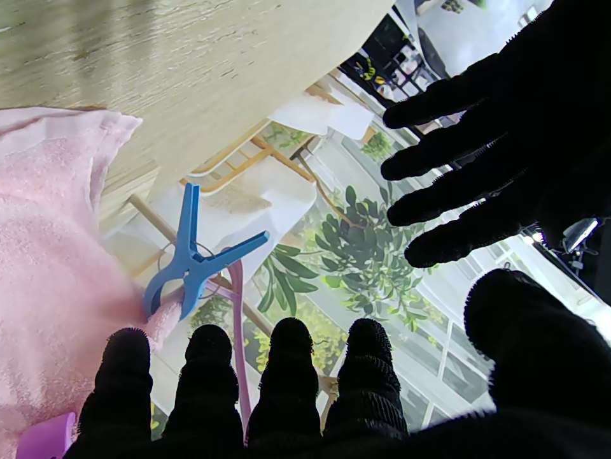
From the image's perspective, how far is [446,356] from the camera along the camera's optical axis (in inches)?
29.47

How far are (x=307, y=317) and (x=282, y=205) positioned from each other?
0.753 feet

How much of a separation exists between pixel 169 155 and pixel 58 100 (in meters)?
0.238

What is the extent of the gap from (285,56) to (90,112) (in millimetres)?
334

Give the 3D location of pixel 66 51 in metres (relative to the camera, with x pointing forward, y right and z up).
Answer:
(0.202, -0.145, 0.108)

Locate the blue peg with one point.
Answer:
[192, 259]

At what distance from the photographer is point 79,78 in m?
0.229

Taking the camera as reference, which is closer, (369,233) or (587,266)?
(369,233)

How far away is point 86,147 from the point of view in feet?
0.945

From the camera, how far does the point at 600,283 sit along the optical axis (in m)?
3.333

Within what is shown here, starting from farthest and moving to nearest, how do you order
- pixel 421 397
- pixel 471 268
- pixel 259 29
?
pixel 471 268
pixel 421 397
pixel 259 29

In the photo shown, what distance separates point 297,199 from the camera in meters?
0.736

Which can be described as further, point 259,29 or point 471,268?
point 471,268

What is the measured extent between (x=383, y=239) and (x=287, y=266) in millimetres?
256

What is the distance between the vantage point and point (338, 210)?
0.781 m

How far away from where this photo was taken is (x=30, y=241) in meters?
0.282

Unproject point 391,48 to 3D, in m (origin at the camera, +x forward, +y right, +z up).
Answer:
(3.388, 0.817, 1.731)

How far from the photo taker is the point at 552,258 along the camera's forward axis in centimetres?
101.6
